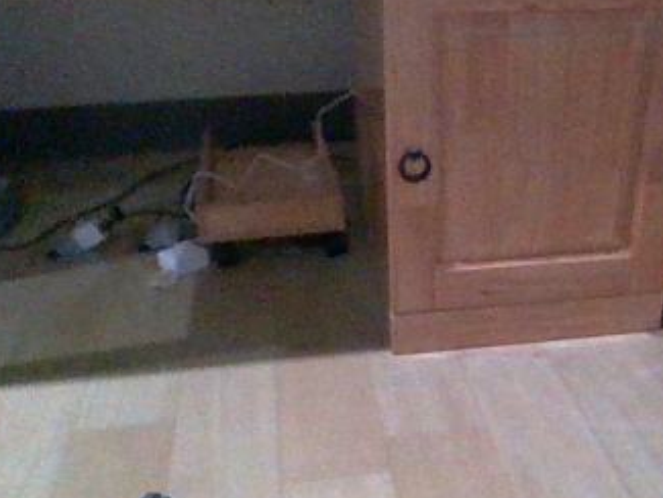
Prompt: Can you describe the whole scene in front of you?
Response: A wooden cabinet with a panelled door stands on the right, on a pale wood-look floor. To its left, in a shadowed area by the wall, there is a low wooden object with a pale cord draped over it. Dark cables and a few small whitish items lie on the floor nearby.

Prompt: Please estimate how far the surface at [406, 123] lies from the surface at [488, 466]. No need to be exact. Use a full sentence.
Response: A straight line from the surface at [406, 123] to the surface at [488, 466] would be 432 millimeters long.

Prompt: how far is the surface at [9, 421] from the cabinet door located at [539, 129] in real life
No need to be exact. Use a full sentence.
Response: In the real scene, the cabinet door located at [539, 129] and the surface at [9, 421] are separated by 776 millimeters, point to point.

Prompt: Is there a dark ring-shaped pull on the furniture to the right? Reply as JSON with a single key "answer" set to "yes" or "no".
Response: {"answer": "yes"}

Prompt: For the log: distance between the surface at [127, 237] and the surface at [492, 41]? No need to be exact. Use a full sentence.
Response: Taking depth into account, the surface at [127, 237] and the surface at [492, 41] are 840 millimeters apart.

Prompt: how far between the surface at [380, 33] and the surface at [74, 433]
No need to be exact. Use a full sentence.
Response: The straight-line distance between the surface at [380, 33] and the surface at [74, 433] is 621 millimeters.

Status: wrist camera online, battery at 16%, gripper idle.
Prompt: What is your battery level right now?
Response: My battery is at 16%.

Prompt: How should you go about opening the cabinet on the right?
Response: Hook or grip the ring pull and draw it gently towards you, keeping the space in front of the door clear.

